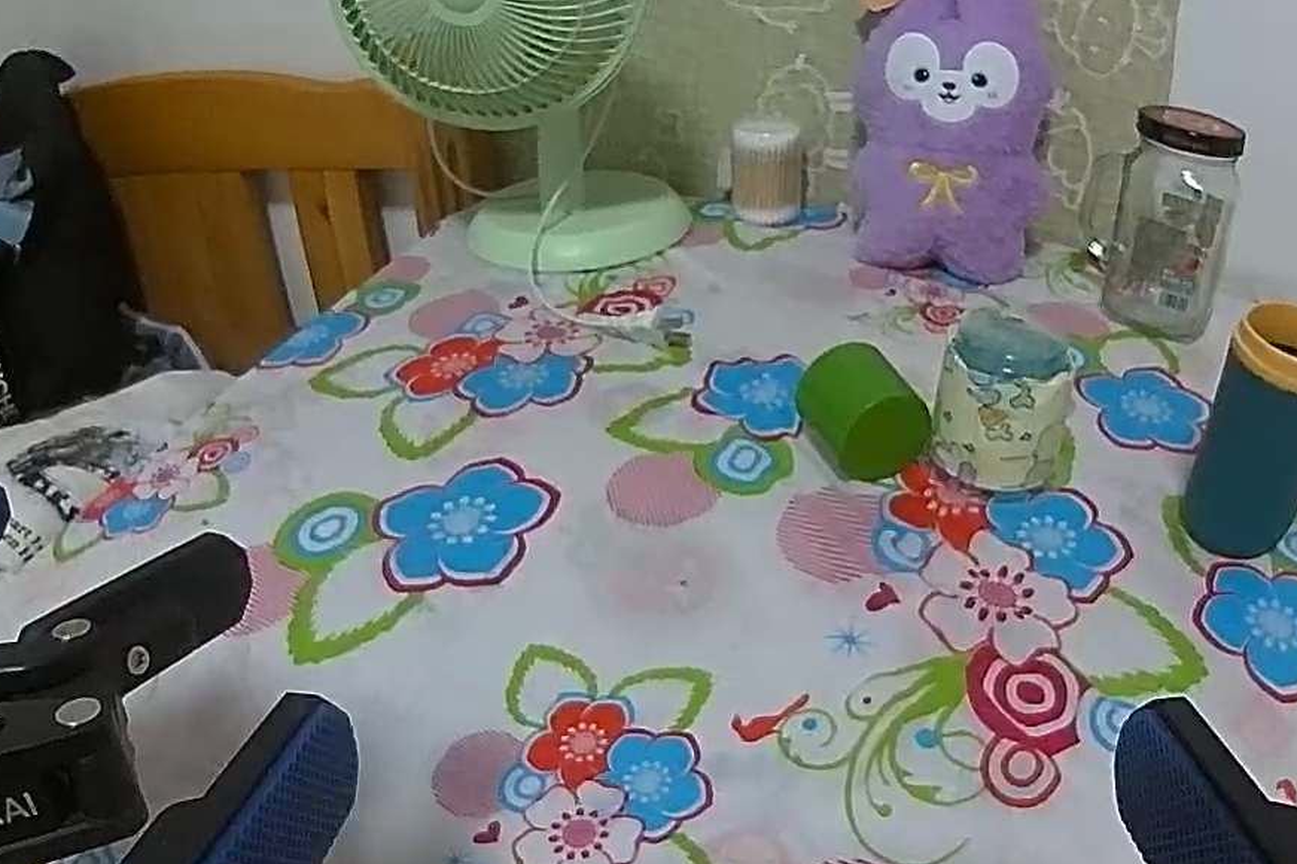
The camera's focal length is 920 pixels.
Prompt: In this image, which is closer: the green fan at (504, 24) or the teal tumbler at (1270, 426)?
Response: The teal tumbler

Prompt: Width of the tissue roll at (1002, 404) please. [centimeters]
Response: ~6.1 cm

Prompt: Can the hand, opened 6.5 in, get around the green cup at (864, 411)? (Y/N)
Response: Y

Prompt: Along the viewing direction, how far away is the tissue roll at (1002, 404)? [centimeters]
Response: ~39.0 cm

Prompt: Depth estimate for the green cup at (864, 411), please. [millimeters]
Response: ~405 mm

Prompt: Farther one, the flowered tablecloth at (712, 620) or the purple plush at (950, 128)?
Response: The purple plush

